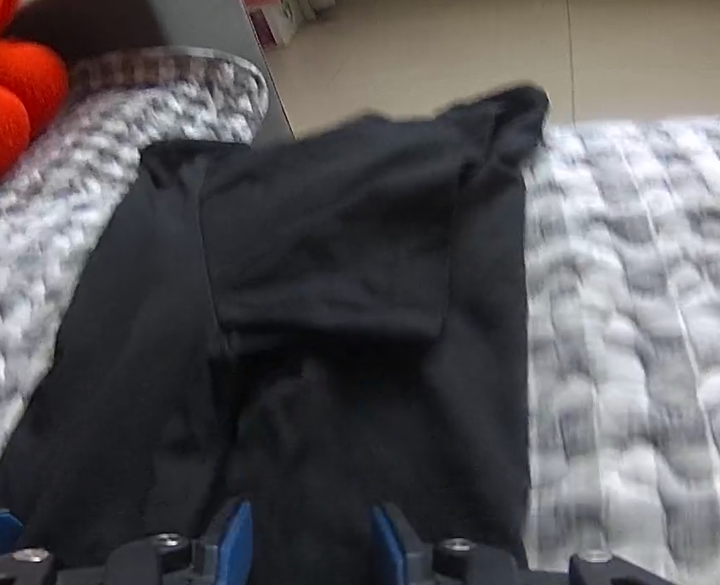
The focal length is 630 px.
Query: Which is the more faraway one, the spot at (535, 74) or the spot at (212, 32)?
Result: the spot at (535, 74)
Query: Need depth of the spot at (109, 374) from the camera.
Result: approx. 22.5cm
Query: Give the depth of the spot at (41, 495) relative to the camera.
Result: approx. 19.4cm
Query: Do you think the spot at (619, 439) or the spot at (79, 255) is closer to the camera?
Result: the spot at (619, 439)
